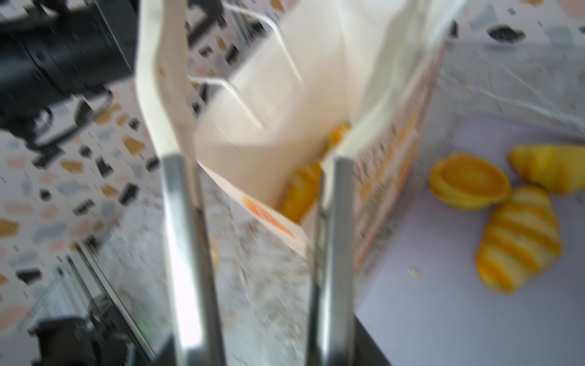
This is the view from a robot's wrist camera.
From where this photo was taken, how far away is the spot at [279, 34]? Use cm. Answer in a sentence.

Seen from the camera, the spot at [279, 34] lies at a depth of 21.7 centimetres.

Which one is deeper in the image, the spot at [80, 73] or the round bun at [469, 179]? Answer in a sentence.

Between the round bun at [469, 179] and the spot at [80, 73], the object deeper in the scene is the round bun at [469, 179].

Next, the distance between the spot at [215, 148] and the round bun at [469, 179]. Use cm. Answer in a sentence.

A string stretched from the spot at [215, 148] to the round bun at [469, 179] would measure 31.1 centimetres.

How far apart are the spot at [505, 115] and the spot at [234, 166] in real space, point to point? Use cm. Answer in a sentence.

The 3D distance between the spot at [505, 115] and the spot at [234, 166] comes to 41.4 centimetres.

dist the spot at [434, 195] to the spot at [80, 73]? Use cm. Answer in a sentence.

distance from the spot at [434, 195] to the spot at [80, 73] is roughly 43.5 centimetres

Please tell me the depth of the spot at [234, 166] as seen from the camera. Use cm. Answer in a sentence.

The z-distance from the camera to the spot at [234, 166] is 22.7 centimetres.

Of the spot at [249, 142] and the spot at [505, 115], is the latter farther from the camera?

yes

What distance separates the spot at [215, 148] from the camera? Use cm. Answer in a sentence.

The spot at [215, 148] sits 20.3 centimetres from the camera.

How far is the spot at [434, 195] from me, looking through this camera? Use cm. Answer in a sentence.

The camera's distance to the spot at [434, 195] comes out to 37.3 centimetres.

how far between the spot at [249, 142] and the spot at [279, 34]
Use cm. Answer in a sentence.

Going straight from the spot at [249, 142] to the spot at [279, 34] covers 9.9 centimetres.

